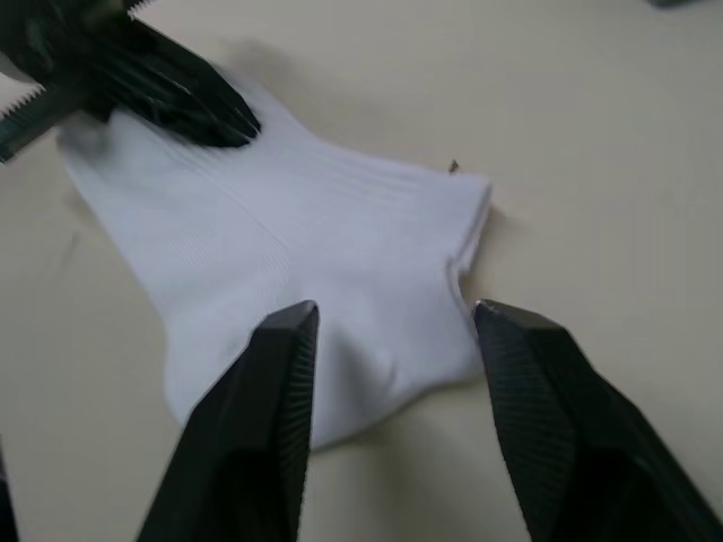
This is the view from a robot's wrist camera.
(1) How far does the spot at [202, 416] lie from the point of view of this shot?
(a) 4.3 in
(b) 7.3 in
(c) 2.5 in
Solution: (c) 2.5 in
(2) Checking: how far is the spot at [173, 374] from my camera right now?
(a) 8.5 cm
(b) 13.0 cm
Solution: (b) 13.0 cm
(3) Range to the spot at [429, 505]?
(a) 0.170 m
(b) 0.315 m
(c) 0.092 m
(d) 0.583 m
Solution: (c) 0.092 m
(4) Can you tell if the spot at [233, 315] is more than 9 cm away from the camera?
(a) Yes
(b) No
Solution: (a) Yes
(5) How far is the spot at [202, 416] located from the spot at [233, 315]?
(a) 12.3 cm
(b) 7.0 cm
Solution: (b) 7.0 cm
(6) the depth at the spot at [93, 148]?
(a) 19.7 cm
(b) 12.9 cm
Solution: (a) 19.7 cm
